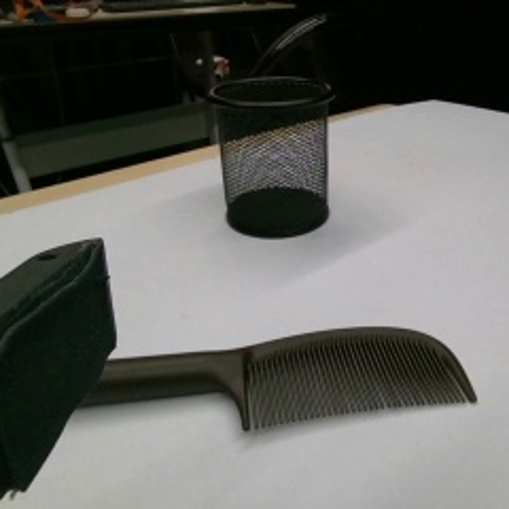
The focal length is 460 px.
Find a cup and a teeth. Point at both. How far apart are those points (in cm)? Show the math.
Cup: pixel (270, 109), depth ≈ 28.9 cm
Teeth: pixel (363, 374), depth ≈ 21.8 cm
Difference in the image plane ≈ 15.6 cm
Depth difference = 28.9 - 21.8 = 7.1 cm
Distance = sqrt(difference in the image plane^2 + depth difference^2) = sqrt(15.6^2 + 7.1^2) = 17.1 cm
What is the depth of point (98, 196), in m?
0.419
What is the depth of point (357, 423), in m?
0.200
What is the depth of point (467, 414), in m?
0.203
